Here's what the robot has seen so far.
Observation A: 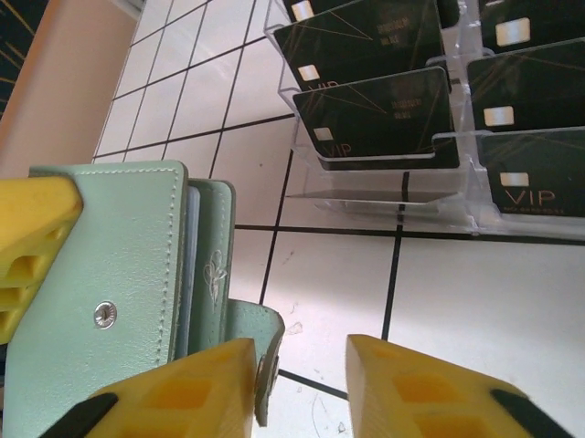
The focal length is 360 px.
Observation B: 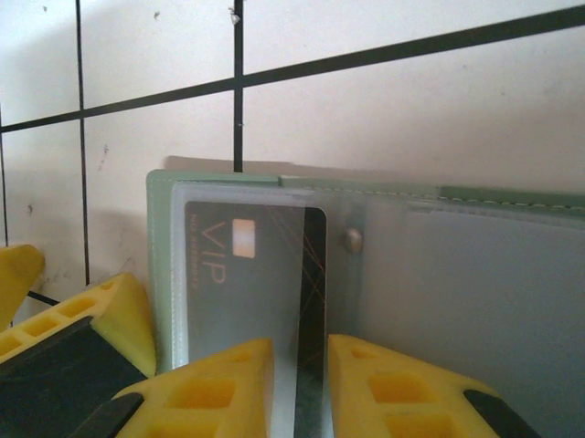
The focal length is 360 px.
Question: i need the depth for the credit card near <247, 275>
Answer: 11.5cm

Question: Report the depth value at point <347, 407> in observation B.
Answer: 6.3cm

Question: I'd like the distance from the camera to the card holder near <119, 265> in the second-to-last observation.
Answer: 12.0cm

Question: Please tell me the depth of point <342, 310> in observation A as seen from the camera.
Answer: 22.8cm

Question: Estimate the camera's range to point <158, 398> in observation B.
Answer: 6.3cm

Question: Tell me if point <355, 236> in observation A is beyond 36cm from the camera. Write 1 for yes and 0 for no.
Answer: 0

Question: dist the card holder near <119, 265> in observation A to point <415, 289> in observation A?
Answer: 15.5cm

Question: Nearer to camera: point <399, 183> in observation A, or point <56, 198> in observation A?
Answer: point <56, 198> in observation A

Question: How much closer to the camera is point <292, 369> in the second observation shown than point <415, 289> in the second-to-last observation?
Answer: 9.5cm

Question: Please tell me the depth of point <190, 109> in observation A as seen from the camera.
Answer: 41.5cm

